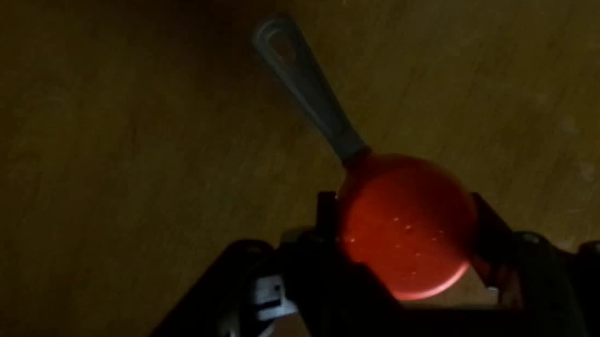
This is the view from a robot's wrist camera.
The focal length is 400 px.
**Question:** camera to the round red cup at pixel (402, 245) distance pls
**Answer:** 13.8 centimeters.

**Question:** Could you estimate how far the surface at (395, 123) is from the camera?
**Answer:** 22.4 centimeters.

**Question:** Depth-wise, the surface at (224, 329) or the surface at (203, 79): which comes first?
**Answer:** The surface at (224, 329).

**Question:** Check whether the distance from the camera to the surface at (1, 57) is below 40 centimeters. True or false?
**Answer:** True.

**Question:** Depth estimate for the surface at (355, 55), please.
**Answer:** 22.0 centimeters.

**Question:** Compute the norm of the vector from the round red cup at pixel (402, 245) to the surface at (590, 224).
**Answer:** 17.0 centimeters.

